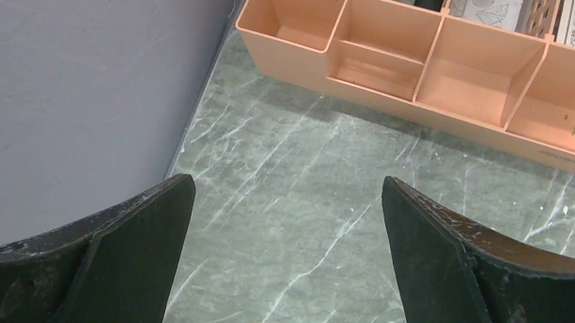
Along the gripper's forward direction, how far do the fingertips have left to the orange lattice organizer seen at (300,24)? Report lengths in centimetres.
About 26.2 centimetres

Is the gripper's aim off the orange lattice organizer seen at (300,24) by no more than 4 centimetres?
Nope

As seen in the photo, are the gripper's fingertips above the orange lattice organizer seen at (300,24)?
Nope

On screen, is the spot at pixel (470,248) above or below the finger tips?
Below

